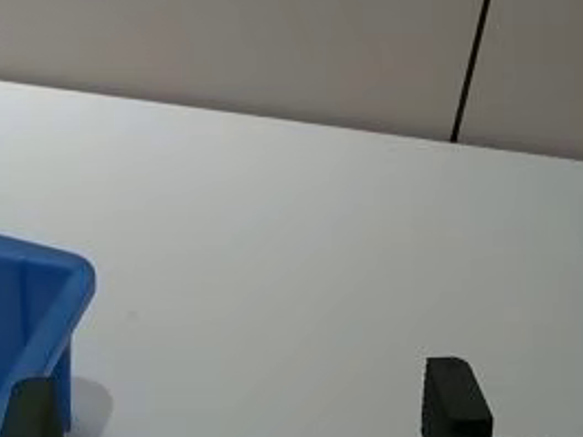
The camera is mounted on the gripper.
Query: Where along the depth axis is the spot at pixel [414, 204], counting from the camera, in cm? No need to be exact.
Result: 52
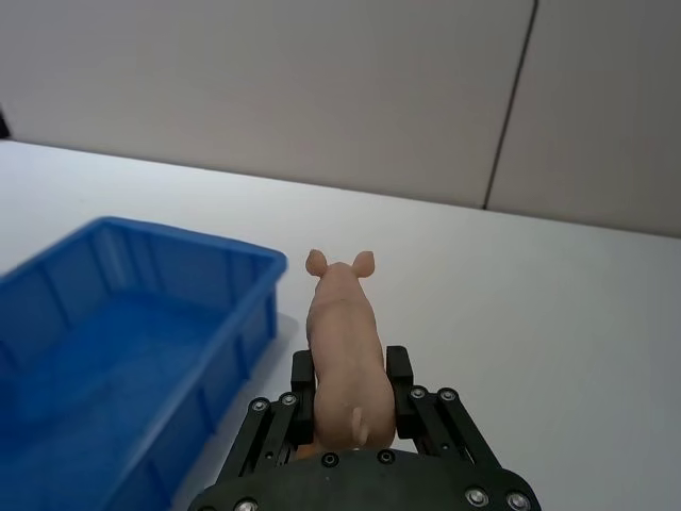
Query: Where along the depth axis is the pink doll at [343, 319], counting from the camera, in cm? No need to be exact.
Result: 17
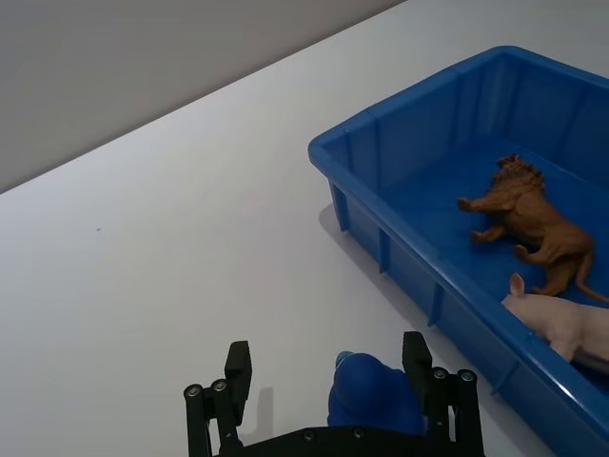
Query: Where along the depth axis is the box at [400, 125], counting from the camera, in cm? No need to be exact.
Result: 26
